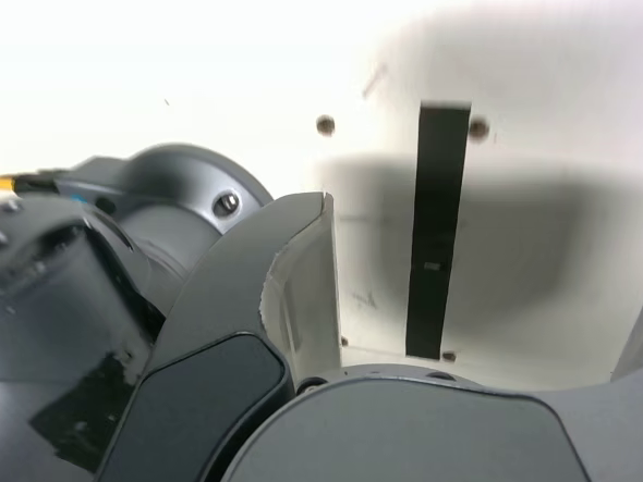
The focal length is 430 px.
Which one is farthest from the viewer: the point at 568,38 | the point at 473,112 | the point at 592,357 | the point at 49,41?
the point at 592,357

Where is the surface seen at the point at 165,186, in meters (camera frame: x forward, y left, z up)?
(0.204, 0.075, 0.026)

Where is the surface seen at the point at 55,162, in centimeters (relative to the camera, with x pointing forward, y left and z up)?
(24.0, 15.1, 4.4)

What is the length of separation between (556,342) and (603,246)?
62mm

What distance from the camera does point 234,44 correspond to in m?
0.179

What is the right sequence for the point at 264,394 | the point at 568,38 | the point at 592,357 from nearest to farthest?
the point at 264,394 → the point at 568,38 → the point at 592,357

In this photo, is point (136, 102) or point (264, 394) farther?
point (136, 102)

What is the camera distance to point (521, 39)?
0.152 meters

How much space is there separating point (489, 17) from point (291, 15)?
75 millimetres

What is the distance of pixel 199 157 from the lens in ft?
0.669

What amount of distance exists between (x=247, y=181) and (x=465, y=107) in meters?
0.104

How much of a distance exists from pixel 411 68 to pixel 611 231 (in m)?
0.112

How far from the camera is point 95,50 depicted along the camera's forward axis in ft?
0.644

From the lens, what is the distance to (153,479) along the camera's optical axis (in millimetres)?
57

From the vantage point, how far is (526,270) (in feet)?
0.665

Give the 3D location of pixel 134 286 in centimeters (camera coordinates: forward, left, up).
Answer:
(16.0, 7.0, -1.7)

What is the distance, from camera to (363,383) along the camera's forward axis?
0.202 feet

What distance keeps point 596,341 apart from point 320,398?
0.694 ft

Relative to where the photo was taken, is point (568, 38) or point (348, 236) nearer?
point (568, 38)

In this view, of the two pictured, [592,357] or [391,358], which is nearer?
[592,357]

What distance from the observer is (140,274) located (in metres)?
0.163

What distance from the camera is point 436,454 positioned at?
52mm

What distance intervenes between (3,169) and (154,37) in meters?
0.142
